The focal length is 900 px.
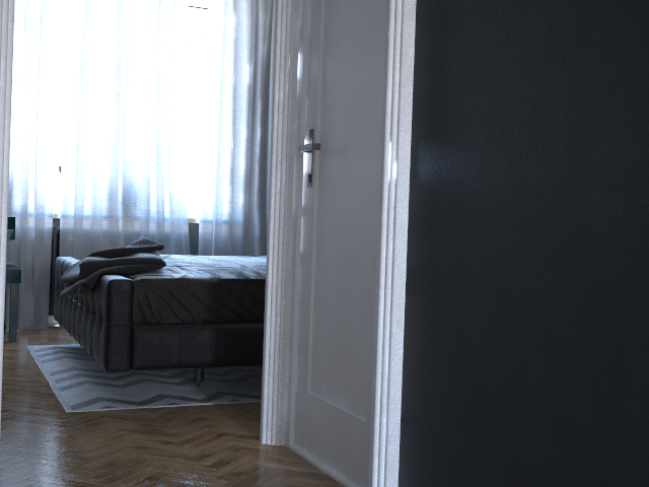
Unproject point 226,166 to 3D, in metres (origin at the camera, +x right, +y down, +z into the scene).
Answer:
(-0.76, -0.60, 7.05)

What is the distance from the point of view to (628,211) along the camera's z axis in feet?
5.48

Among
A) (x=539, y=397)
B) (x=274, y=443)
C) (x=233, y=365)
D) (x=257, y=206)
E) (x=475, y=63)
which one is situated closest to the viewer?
(x=539, y=397)

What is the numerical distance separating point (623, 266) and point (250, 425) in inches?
90.7

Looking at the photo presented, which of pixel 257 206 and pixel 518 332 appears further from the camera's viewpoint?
pixel 257 206

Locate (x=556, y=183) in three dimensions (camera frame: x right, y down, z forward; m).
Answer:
(0.49, -0.13, 1.88)

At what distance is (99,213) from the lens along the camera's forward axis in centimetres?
666

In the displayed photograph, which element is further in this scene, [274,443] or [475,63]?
[274,443]

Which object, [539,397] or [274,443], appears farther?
[274,443]

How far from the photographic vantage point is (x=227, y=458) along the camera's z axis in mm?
3190

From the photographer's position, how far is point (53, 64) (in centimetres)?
654

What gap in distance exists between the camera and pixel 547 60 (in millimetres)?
1921

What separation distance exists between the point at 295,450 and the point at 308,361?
1.10 feet

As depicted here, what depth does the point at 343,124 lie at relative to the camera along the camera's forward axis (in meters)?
3.02

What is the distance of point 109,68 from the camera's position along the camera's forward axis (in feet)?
21.9

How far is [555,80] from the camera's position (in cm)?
189

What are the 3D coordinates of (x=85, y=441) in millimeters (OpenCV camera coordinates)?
(-874, 728, 3376)

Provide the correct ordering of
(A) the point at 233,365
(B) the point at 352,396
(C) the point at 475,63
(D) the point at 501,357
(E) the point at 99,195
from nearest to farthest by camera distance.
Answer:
(D) the point at 501,357 < (C) the point at 475,63 < (B) the point at 352,396 < (A) the point at 233,365 < (E) the point at 99,195

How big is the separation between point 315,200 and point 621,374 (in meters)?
1.70

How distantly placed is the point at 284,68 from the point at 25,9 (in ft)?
12.3

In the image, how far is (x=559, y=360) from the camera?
1.86 metres

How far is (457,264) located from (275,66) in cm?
143

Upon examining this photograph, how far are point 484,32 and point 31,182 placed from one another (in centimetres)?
502
